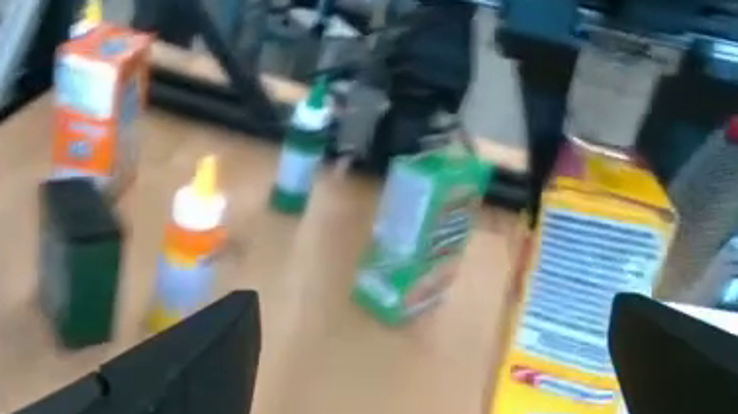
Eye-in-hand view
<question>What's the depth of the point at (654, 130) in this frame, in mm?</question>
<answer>234</answer>
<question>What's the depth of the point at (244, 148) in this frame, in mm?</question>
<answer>645</answer>
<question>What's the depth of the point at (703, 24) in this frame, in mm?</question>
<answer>213</answer>
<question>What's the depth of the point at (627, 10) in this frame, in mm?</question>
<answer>215</answer>
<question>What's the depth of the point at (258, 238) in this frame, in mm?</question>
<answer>518</answer>
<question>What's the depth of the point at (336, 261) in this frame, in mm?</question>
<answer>522</answer>
